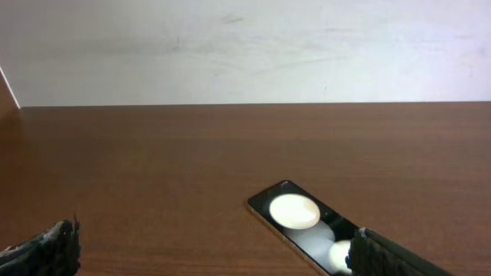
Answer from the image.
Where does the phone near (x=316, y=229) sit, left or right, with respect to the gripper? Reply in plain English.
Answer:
In the photo, the phone near (x=316, y=229) is found to the right of the gripper.
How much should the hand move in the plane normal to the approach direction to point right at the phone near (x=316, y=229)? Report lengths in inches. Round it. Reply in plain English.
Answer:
The in-plane displacement from the gripper axis to the phone near (x=316, y=229) amounts to 4 in to the right and 6 in down.
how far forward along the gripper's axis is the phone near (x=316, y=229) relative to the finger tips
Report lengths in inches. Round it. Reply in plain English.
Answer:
Along the gripper's pointing direction, the phone near (x=316, y=229) lies ahead of the fingertips by 7 in.
